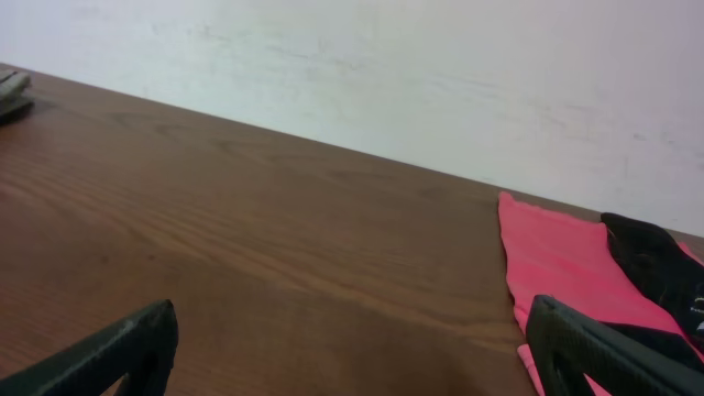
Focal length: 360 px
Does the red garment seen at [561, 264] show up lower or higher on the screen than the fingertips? higher
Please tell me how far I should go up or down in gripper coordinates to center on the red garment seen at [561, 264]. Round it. 17 centimeters down
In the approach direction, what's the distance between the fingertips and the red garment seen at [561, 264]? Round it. 27 centimeters
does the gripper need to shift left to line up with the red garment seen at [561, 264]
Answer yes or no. no
